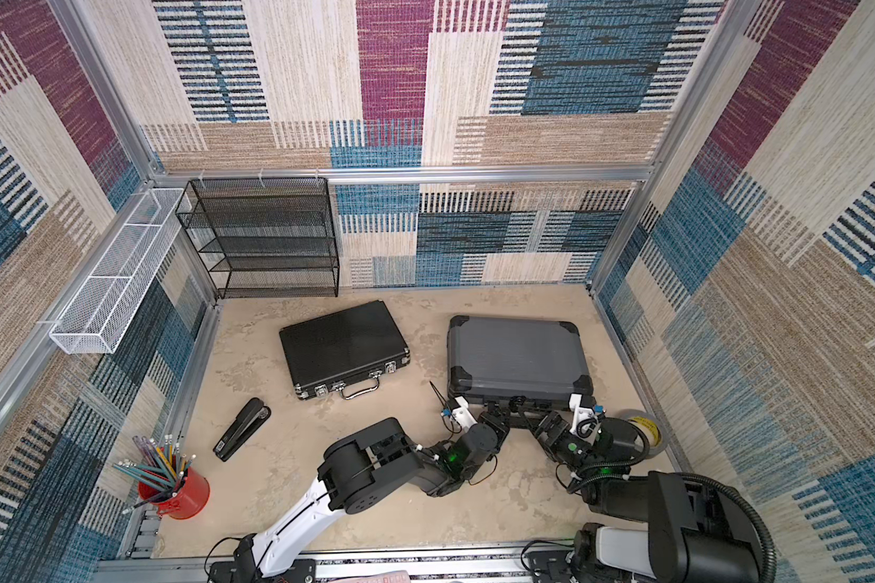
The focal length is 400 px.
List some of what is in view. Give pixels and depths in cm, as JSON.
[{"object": "grey poker case", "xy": [538, 362], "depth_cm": 93.8}, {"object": "white wire mesh basket", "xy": [97, 316], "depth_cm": 72.1}, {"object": "grey yellow tape roll", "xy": [656, 432], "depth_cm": 91.1}, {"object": "black stapler", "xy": [250, 420], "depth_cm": 92.3}, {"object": "red pencil cup", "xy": [191, 491], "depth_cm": 86.5}, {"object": "black wire mesh shelf", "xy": [254, 238], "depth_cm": 111.3}]
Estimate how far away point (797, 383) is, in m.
0.649
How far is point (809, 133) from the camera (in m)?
0.618
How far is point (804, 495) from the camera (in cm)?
64.7
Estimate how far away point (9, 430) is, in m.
0.599
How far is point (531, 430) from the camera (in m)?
0.808
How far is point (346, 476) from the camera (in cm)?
56.1
